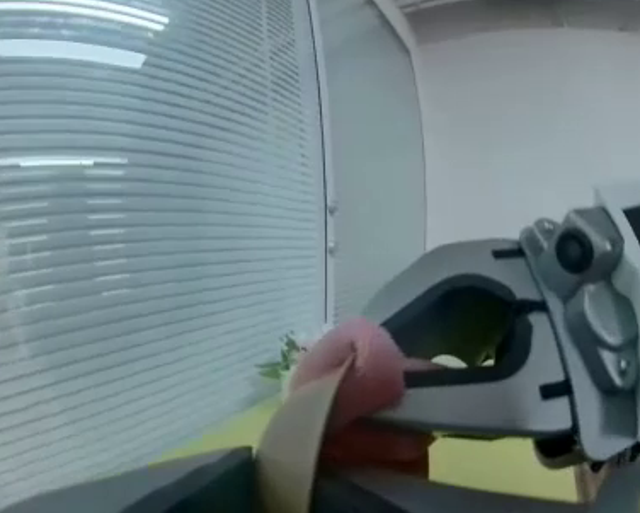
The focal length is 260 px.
How far does the surface at x=58, y=442 sit from the surface at x=297, y=341?
Answer:
around 45.7 cm
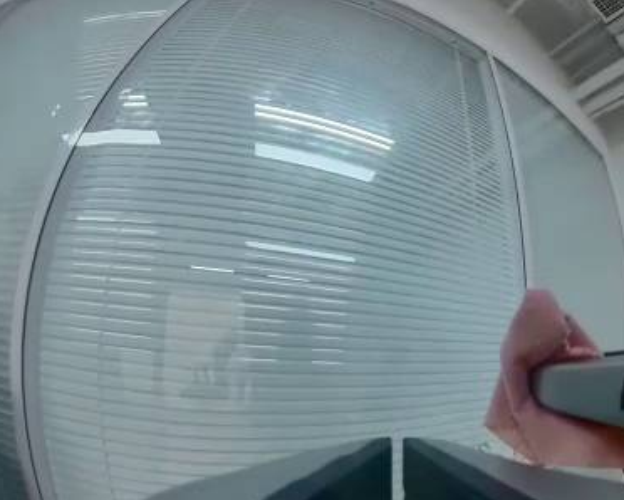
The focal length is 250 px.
How far does the cloth at x=520, y=344 sit from the surface at x=195, y=185?
Answer:
around 51.9 cm
